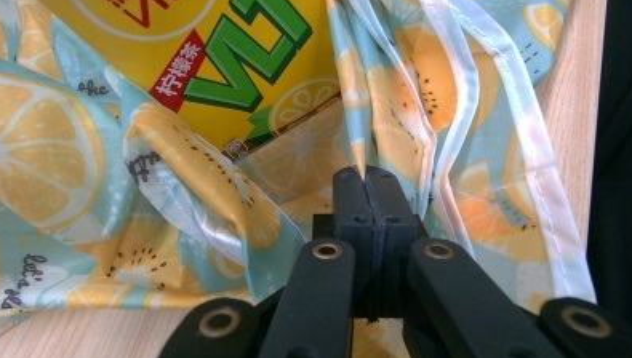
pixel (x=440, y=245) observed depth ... 2.8 inches.
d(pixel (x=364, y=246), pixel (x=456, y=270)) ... 0.8 inches.
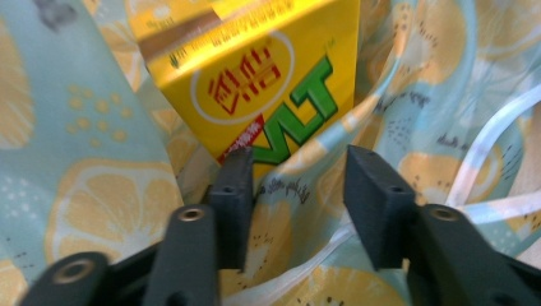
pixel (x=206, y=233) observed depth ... 2.5 inches.
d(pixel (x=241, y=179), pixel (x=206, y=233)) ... 0.9 inches.
